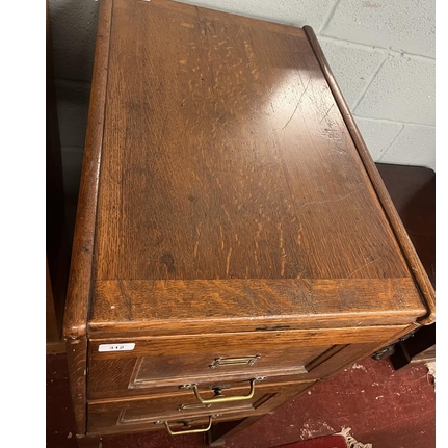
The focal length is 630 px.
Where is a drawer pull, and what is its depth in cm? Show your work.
Position in the image: (222, 397)
Edges: (196, 397), (254, 393)
Apparent size = √((254 − 196)² + (397 − 393)²) = 58 px
Real size ≈ 8.0 cm
Depth = focal length × real size ÷ apparent size = 630 × 8.0 ÷ 58 = 86.9 cm
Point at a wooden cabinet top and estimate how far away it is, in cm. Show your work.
Position in the image: (228, 182)
Edges: (100, 14), (359, 322)
Apparent size = √((359 − 100)² + (322 − 14)²) = 402 px
Real size ≈ 48.6 cm
Depth = focal length × real size ÷ apparent size = 630 × 48.6 ÷ 402 = 76.2 cm
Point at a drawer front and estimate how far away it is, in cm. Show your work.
Position in the image: (217, 360)
Edges: (88, 370), (396, 331)
Apparent size = √((396 − 88)² + (370 − 331)²) = 310 px
Real size ≈ 38.4 cm
Depth = focal length × real size ÷ apparent size = 630 × 38.4 ÷ 310 = 78.0 cm
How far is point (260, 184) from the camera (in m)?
0.78
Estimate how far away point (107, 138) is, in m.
0.75
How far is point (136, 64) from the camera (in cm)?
84.0
